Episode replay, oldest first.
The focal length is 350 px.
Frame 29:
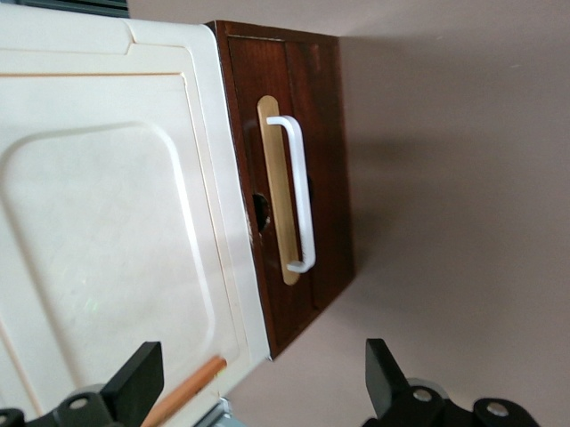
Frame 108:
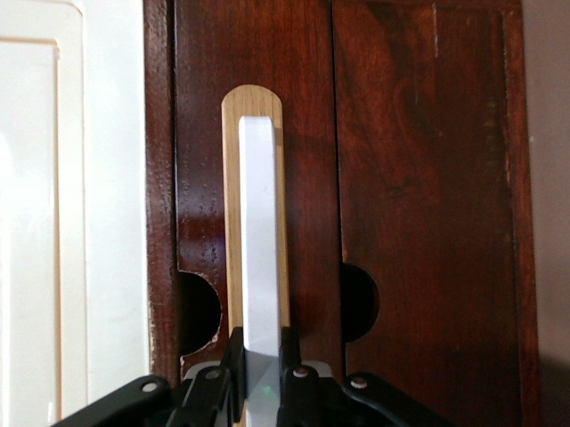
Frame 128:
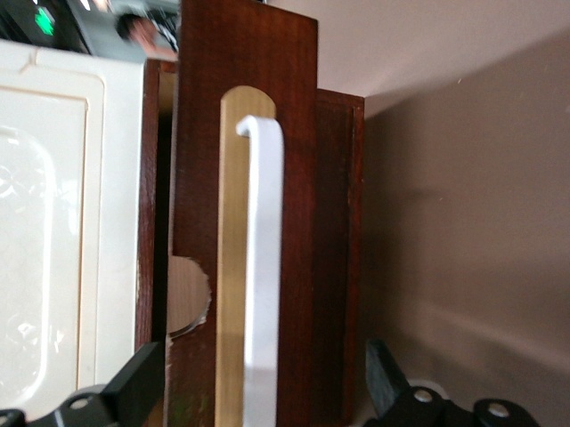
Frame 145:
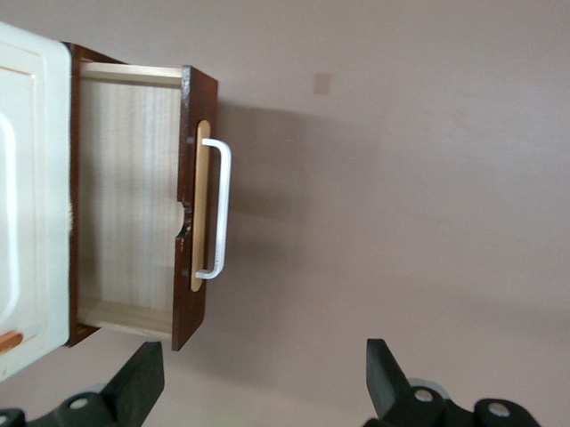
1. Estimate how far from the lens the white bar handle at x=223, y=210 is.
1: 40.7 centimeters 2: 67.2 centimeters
1
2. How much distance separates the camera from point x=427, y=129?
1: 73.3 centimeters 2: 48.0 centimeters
2
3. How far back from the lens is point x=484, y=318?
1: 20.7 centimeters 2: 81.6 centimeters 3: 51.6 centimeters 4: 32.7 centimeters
3
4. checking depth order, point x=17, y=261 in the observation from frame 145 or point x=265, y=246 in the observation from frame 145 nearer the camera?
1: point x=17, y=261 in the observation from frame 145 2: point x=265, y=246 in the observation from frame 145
1
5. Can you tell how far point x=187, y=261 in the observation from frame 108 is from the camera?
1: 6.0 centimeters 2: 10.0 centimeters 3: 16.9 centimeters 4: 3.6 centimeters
3
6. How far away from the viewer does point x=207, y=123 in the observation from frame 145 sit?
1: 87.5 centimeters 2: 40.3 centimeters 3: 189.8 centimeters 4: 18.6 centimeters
2
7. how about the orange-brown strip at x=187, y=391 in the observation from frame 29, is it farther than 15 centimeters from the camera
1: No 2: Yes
2
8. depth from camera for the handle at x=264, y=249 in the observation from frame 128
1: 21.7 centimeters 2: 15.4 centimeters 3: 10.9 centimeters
2
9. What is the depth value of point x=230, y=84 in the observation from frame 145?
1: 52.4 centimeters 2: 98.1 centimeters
1
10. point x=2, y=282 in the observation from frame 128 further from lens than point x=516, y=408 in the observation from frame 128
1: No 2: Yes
2
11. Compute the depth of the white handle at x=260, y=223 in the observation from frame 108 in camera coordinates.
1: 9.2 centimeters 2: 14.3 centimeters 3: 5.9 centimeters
2
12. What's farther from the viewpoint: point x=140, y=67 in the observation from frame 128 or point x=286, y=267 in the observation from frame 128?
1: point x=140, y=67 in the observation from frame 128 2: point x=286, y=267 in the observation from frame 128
1
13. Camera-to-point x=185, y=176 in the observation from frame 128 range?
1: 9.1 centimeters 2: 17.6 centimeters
2
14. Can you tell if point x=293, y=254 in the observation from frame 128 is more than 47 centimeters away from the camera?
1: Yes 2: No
2
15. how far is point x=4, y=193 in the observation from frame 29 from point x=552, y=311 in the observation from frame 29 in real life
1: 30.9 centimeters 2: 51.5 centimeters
2
